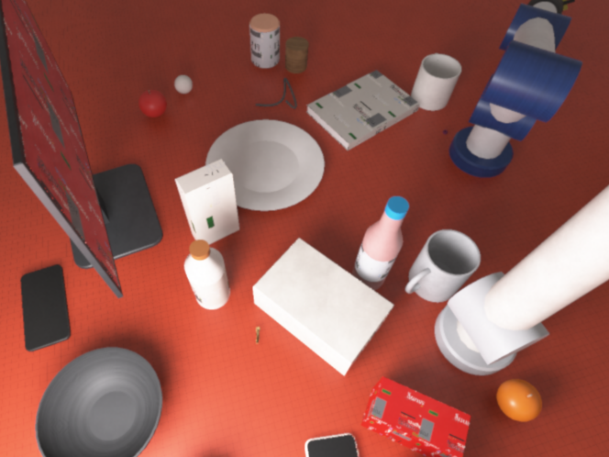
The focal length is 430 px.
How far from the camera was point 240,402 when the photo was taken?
0.674 m

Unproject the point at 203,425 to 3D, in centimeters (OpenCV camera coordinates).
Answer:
(-15.7, 30.5, 65.3)

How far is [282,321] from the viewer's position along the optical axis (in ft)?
2.393

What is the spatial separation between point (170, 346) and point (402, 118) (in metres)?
0.725

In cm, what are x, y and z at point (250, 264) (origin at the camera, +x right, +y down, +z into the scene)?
(-10.2, 6.9, 80.5)

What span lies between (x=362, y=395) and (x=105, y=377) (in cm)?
41.4

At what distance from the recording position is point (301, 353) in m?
0.722

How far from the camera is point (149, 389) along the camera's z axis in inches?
25.85

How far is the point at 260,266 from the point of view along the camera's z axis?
0.804m

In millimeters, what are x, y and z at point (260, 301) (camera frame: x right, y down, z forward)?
(-77, 126, 733)

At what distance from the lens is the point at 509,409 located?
0.661 meters

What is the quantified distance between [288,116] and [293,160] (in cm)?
14.2

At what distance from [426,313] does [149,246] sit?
0.529 m

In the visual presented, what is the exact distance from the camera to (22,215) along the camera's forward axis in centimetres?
83.1

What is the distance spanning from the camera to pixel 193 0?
1.260 m

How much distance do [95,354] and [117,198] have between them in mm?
337

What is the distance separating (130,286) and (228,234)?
0.677ft

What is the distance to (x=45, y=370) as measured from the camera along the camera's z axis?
0.678 m

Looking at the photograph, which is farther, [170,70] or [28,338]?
[170,70]
